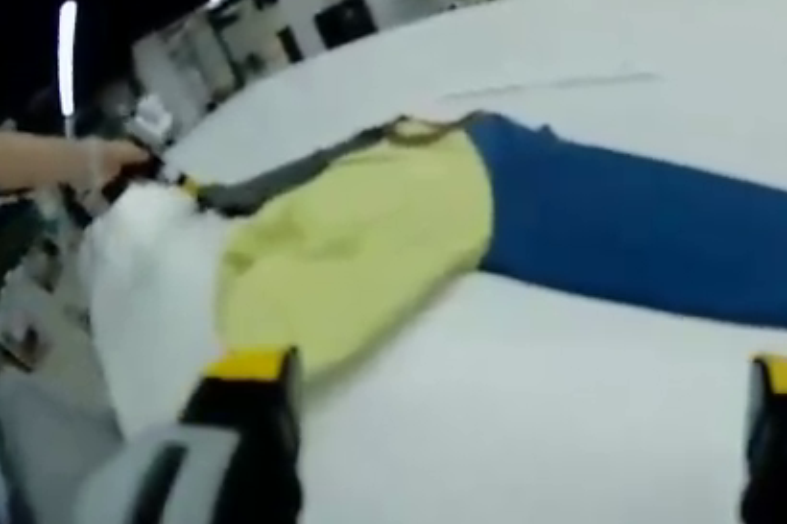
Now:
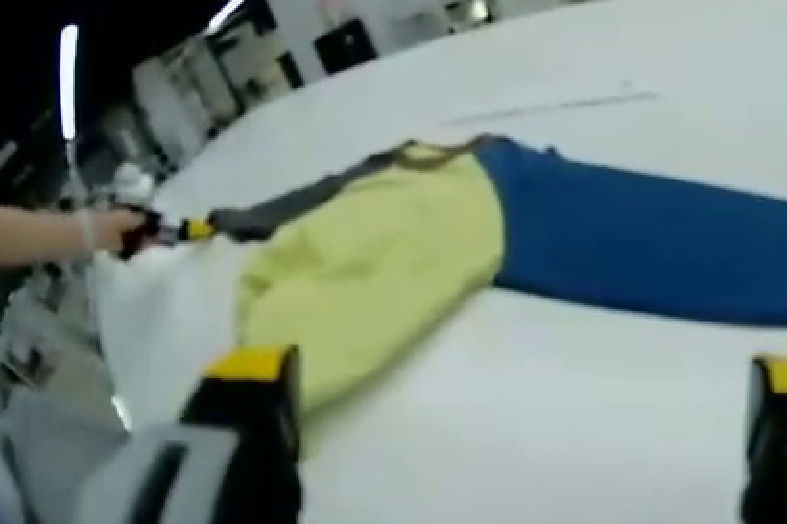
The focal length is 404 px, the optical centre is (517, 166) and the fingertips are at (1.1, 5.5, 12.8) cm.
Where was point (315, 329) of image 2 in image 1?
[299, 309]
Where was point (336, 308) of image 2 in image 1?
[320, 287]
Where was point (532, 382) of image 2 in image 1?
[518, 374]
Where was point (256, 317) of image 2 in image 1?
[237, 295]
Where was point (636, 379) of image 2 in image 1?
[627, 375]
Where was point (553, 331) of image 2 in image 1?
[542, 320]
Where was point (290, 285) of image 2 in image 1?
[273, 262]
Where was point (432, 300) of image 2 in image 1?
[417, 282]
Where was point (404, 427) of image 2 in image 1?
[387, 413]
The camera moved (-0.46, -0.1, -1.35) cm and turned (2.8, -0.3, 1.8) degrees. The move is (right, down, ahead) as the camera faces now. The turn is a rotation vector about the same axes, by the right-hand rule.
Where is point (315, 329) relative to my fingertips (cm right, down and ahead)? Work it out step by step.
Same point in image 1: (299, 309)
Lens distortion: too large to triangulate
Depth by eye ≈ 24.7 cm
Right of the camera ≈ -14.5 cm
Down from the camera ≈ 11.7 cm
Offset = (right, down, depth) - fingertips = (-14.5, 11.7, 24.7) - (1.1, 5.5, 12.8) = (-15.6, 6.2, 11.9) cm
Is that point where the fingertips would close? no
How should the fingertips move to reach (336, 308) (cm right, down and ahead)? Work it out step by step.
Same point in image 1: (320, 287)
Lens distortion: too large to triangulate
Depth by eye ≈ 27.2 cm
Right of the camera ≈ -13.7 cm
Down from the camera ≈ 10.8 cm
Offset = (right, down, depth) - fingertips = (-13.7, 10.8, 27.2) - (1.1, 5.5, 12.8) = (-14.8, 5.3, 14.4) cm
Is that point where the fingertips would close? no
